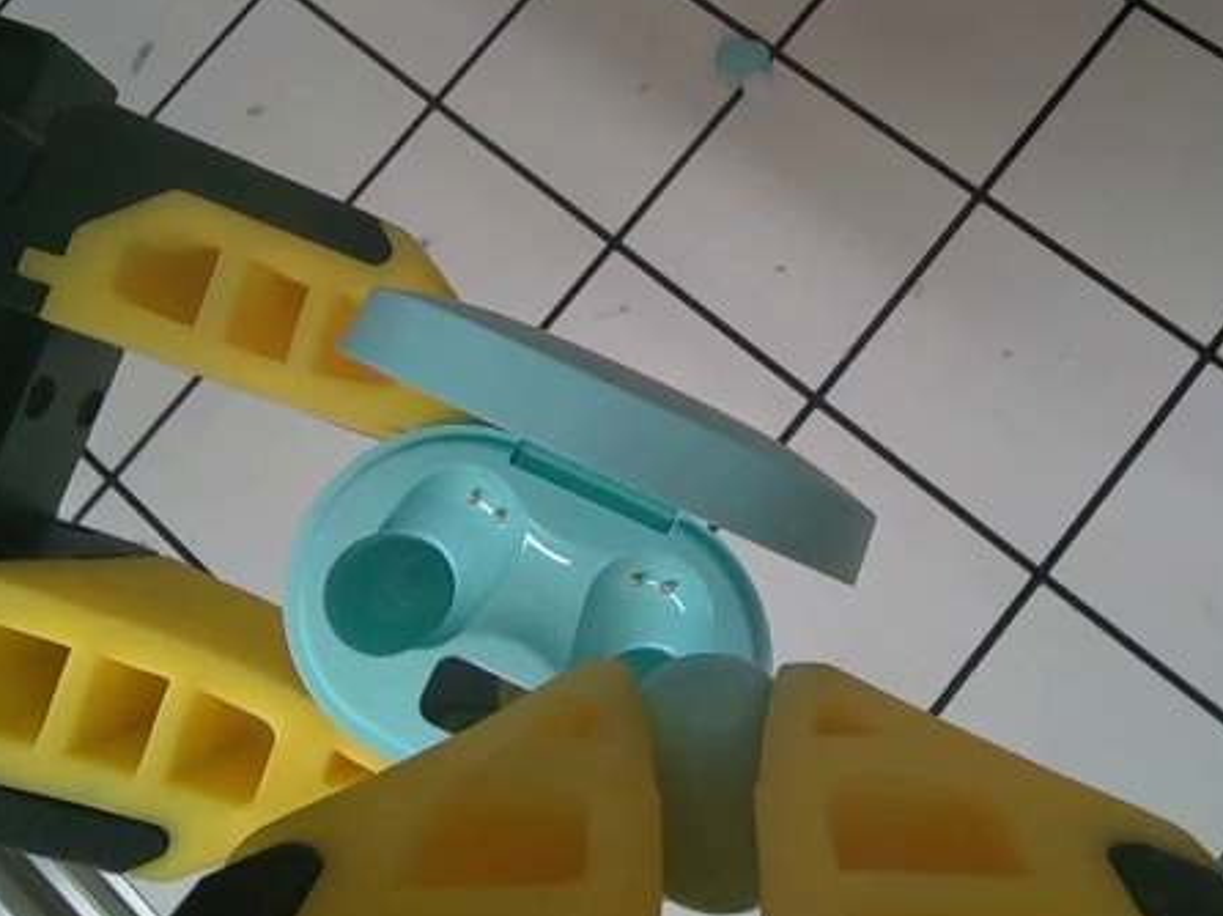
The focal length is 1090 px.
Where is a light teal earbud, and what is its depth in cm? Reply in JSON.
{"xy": [703, 719], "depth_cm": 8.5}
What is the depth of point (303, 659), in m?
0.124
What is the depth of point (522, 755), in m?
0.074
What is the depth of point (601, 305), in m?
0.421
